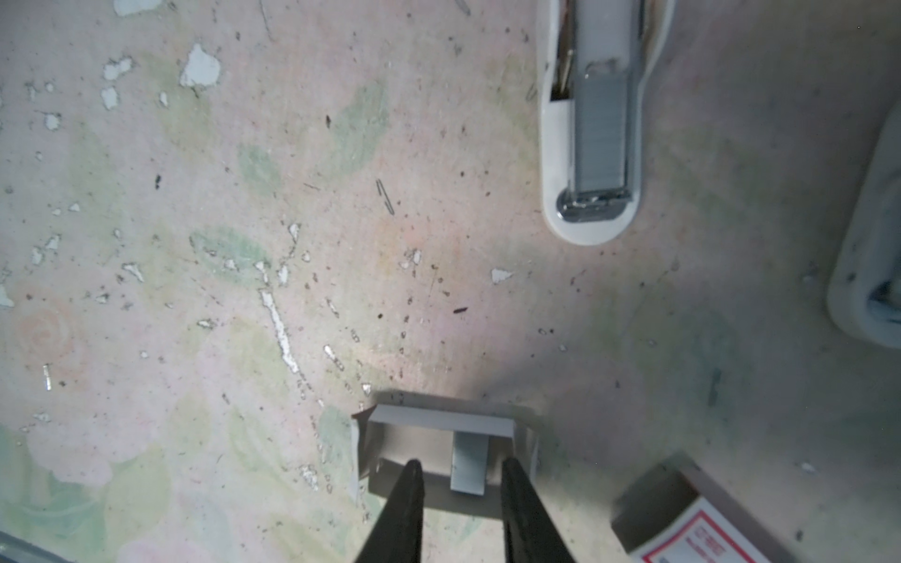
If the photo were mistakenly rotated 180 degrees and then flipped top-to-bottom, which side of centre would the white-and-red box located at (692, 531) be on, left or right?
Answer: left
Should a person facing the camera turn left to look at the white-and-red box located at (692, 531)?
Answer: yes
